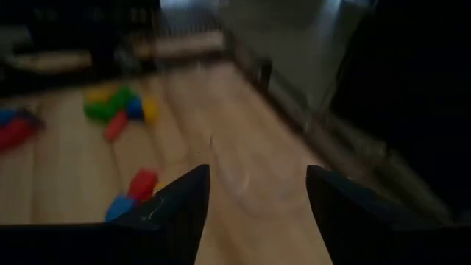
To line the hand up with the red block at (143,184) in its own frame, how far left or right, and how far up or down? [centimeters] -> You'd move 17.0 cm to the left and 16.5 cm down.
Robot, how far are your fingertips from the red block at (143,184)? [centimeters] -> Close to 34.3 cm.
